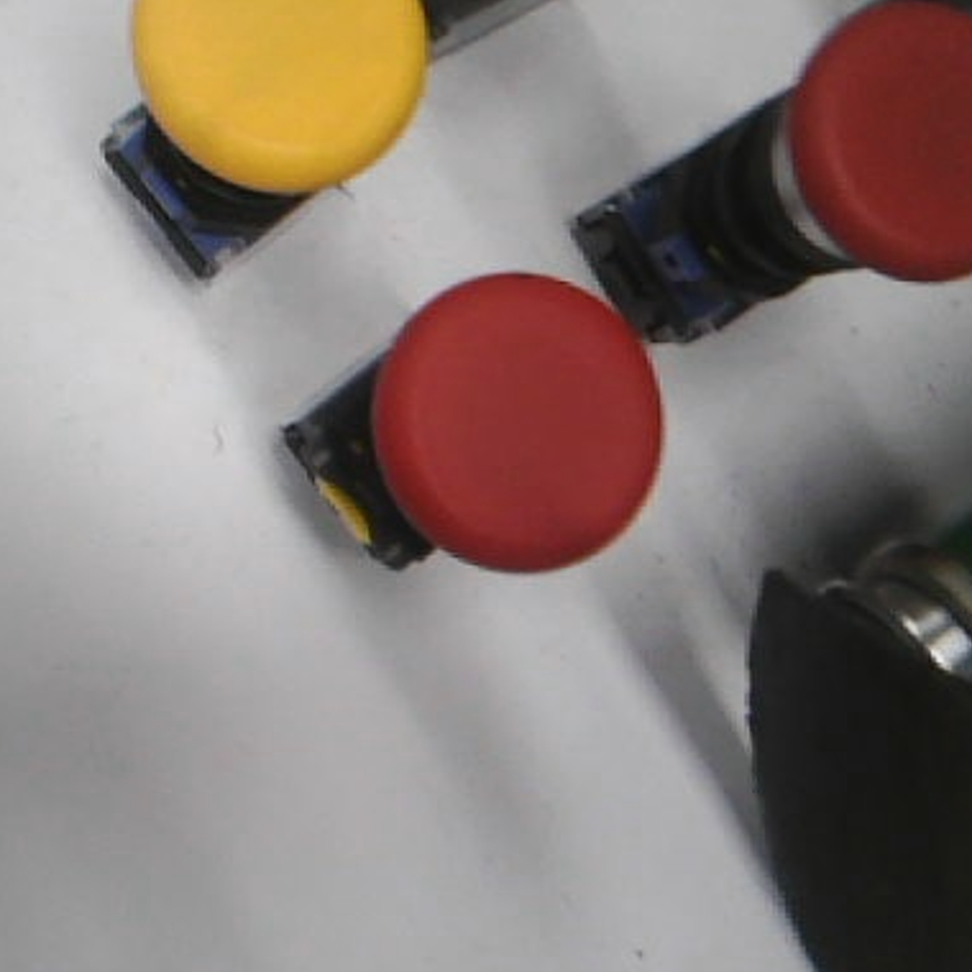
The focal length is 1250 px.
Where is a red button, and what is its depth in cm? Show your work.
Pixel: (515, 407)
Opposite edges: (517, 274), (517, 569)
Size in pixels = 569 - 274 = 295 px
Real size ≈ 3.8 cm
Depth = focal length * real size / size in pixels = 1250 * 3.8 / 295 = 16.1 cm
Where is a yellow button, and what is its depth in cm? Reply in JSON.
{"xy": [277, 16], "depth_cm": 15.6}
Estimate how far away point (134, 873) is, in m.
0.219
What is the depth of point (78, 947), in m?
0.216
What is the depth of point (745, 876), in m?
0.239
